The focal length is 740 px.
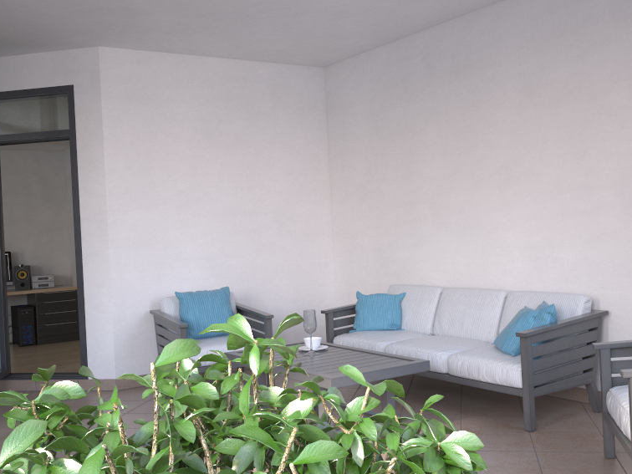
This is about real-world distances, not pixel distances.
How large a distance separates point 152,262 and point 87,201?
29.7 inches

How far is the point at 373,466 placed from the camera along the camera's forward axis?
83cm

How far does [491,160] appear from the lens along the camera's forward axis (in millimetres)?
5674

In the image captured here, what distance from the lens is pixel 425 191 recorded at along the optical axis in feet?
20.7

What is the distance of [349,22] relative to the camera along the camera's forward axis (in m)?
5.87

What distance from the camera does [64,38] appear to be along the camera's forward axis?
5898 millimetres

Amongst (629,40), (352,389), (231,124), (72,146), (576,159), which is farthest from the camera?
(231,124)

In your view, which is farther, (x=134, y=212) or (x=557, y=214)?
(x=134, y=212)

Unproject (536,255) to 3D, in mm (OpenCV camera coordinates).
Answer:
(1587, 132, 5358)

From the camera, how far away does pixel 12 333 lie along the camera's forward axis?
33.9ft

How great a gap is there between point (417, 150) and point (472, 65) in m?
0.90

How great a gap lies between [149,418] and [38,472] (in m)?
4.70

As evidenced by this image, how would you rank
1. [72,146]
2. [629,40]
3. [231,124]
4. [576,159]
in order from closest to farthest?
[629,40] < [576,159] < [72,146] < [231,124]

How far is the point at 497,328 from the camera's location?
5.34 metres

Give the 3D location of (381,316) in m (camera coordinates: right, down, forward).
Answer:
(0.54, 0.65, 6.12)

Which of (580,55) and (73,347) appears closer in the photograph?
(580,55)

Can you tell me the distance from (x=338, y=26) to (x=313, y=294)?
2.66 meters

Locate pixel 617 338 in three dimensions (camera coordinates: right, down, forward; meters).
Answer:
(1.96, 0.66, 4.84)

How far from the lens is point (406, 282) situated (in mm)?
6564

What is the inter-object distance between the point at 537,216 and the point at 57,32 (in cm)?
389

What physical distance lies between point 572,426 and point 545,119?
6.90 feet

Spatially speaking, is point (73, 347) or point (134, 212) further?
point (73, 347)

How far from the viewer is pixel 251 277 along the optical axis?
696cm
